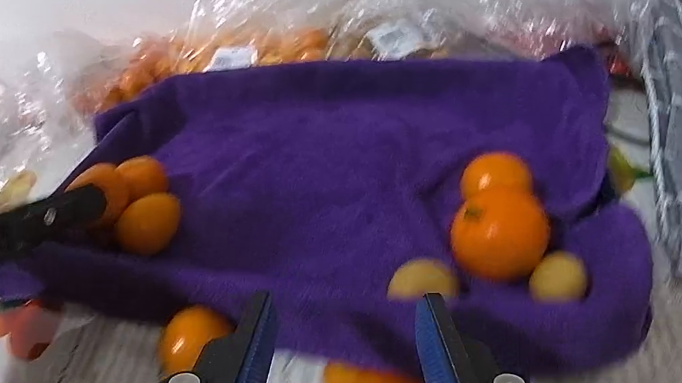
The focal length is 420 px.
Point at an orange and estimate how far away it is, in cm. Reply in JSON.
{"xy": [503, 229], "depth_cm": 15.9}
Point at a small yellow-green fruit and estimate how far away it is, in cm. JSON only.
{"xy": [561, 279], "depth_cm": 15.2}
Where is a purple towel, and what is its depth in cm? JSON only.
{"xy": [312, 179], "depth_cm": 25.6}
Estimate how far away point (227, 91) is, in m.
0.334
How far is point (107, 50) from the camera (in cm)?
38.2
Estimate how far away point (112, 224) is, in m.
0.212
